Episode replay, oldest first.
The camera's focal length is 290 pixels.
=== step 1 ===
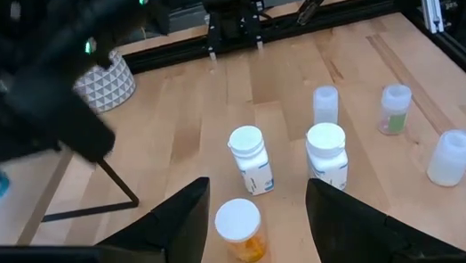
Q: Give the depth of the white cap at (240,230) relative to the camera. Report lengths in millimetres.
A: 274 millimetres
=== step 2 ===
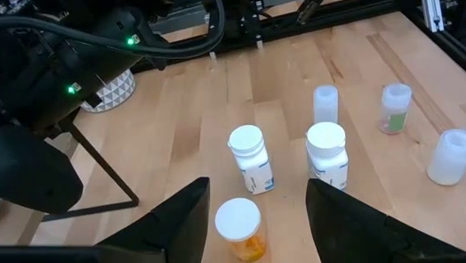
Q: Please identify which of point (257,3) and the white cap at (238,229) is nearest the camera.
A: the white cap at (238,229)
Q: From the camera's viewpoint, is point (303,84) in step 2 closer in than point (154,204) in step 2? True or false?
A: false
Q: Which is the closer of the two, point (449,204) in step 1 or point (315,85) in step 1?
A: point (449,204) in step 1
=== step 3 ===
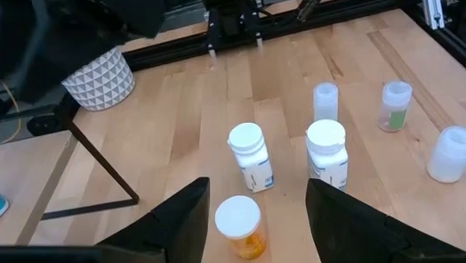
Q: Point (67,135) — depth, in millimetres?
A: 308 millimetres
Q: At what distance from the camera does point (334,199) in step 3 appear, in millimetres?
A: 84 millimetres
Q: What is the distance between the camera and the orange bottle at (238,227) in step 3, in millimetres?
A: 275 millimetres
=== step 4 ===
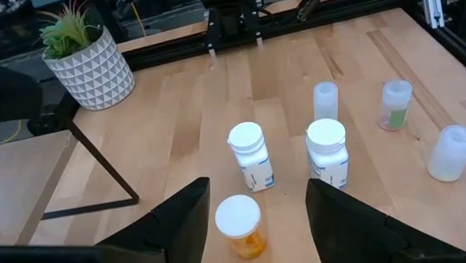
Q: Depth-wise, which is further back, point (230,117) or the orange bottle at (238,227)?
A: point (230,117)
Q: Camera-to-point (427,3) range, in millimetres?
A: 557 millimetres
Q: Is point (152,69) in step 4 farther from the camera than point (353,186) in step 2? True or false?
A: true
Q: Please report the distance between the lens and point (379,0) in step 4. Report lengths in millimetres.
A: 626 millimetres
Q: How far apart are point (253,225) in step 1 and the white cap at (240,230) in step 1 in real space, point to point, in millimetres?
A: 13 millimetres
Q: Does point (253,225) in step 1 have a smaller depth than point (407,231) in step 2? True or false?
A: false
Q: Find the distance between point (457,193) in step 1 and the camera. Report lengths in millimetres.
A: 312 millimetres
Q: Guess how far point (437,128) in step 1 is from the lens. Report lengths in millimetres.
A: 381 millimetres
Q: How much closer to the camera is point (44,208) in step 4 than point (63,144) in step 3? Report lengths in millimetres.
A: 46 millimetres
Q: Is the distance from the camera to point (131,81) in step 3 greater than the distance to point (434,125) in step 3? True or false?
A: true
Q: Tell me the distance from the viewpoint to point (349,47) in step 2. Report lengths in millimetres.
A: 568 millimetres
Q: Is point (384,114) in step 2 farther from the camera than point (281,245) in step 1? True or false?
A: true
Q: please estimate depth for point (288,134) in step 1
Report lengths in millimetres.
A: 441 millimetres
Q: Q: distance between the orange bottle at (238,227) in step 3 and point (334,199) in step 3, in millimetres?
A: 206 millimetres
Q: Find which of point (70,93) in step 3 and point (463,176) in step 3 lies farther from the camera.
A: point (70,93) in step 3
